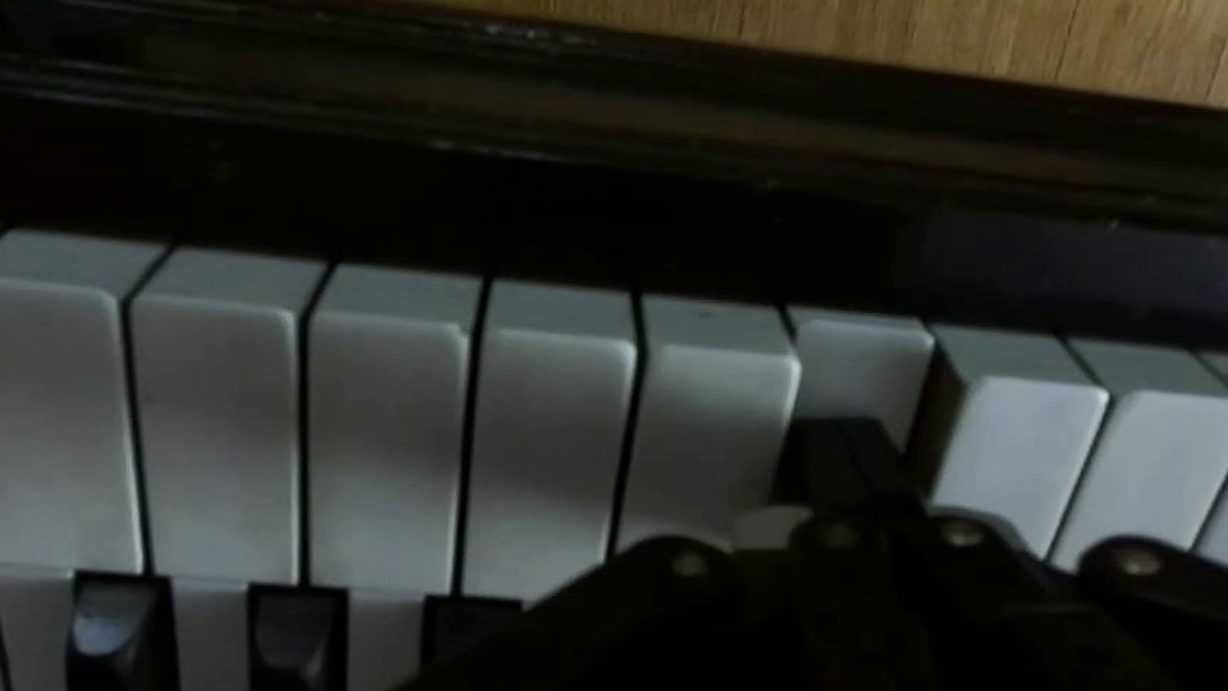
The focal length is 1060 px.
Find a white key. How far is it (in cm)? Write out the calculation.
Location: (859, 370)
Edge pixels: (838, 418), (865, 314)
Apparent size = √((865 − 838)² + (418 − 314)²) = 107 px
Physical size ≈ 1.6 cm
Distance from the camera = focal length × physical size / apparent size = 1060 × 1.6 / 107 = 15.9 cm
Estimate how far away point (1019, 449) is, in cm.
15.9
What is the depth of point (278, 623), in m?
0.16
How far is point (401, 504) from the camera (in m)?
0.16
